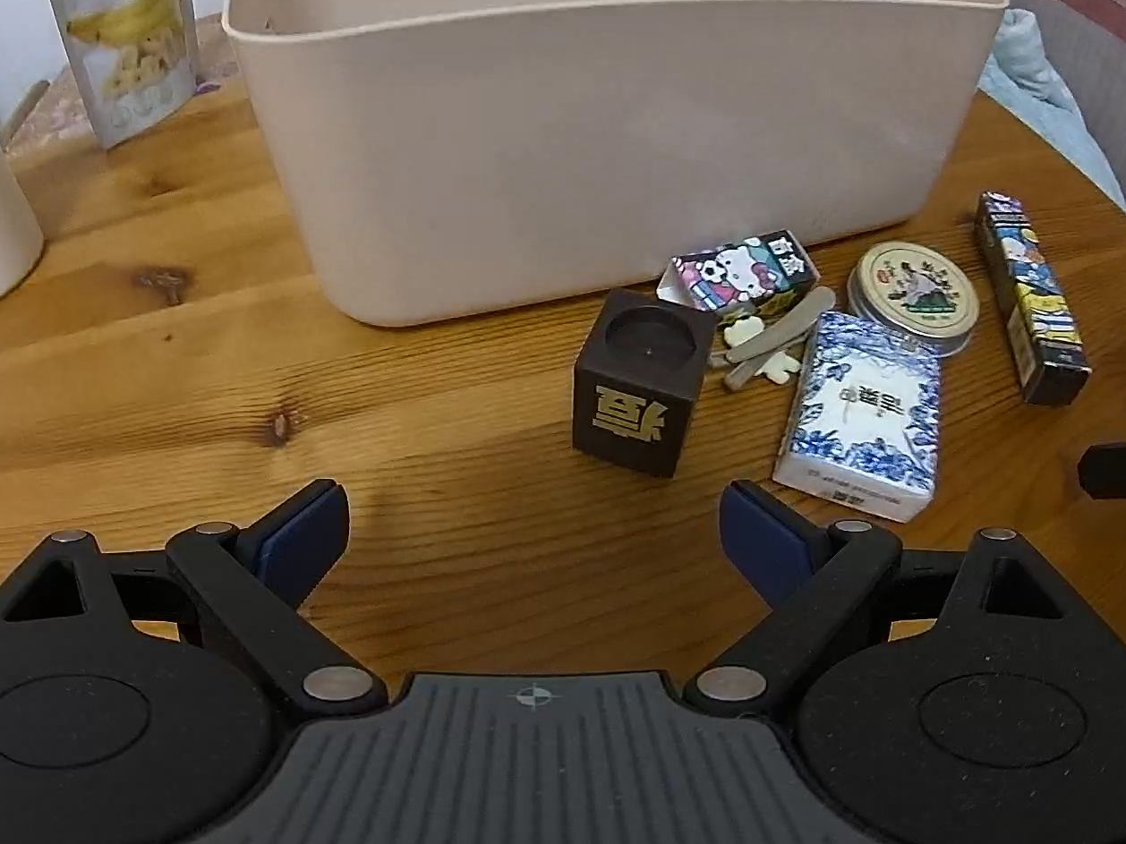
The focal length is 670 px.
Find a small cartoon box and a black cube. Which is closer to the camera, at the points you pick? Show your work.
Small cartoon box: pixel (1046, 344), depth ~ 19.7 cm
Black cube: pixel (638, 371), depth ~ 17.0 cm
Depths: 17.0 < 19.7
Closer to the camera: black cube
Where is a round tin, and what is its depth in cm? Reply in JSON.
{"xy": [907, 287], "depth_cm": 22.3}
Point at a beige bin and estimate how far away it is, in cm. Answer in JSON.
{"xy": [524, 93], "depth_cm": 16.7}
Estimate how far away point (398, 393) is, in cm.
22.1
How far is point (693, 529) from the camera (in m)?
0.18
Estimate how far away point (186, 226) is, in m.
0.29
